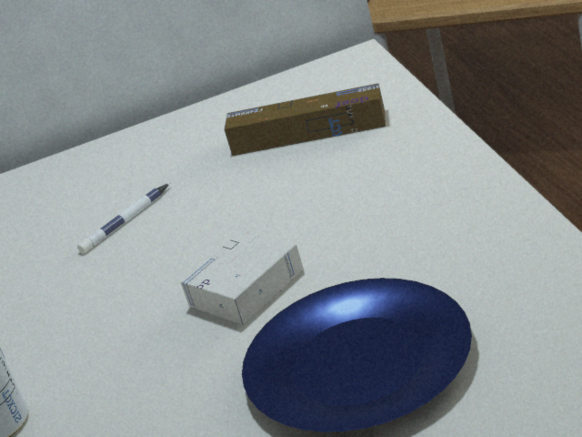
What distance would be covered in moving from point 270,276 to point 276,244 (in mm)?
43

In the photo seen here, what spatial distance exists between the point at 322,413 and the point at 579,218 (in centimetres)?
142.1

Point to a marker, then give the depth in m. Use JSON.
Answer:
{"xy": [121, 218], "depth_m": 1.397}

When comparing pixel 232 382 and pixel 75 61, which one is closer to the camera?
pixel 232 382

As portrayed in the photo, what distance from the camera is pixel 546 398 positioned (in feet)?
3.267

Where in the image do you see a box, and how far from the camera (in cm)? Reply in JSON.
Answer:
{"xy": [242, 276], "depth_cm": 119.5}

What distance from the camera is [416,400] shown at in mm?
1011

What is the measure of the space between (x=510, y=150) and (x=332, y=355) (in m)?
1.588

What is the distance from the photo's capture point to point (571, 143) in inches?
101.22

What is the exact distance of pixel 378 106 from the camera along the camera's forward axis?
4.704 feet

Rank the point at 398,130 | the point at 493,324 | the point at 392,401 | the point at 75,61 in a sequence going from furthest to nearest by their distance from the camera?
the point at 75,61 > the point at 398,130 > the point at 493,324 > the point at 392,401

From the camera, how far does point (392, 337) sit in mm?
1105

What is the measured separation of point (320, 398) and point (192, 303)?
0.720 ft

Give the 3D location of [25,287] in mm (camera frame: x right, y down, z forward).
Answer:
(-296, 76, 1342)

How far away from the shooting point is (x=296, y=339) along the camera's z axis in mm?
1131

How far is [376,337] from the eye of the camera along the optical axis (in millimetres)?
1110

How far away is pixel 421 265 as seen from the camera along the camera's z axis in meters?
1.194

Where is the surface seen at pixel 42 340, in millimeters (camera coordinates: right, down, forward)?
(-257, 125, 1246)

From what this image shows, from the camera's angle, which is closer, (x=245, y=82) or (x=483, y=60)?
(x=245, y=82)
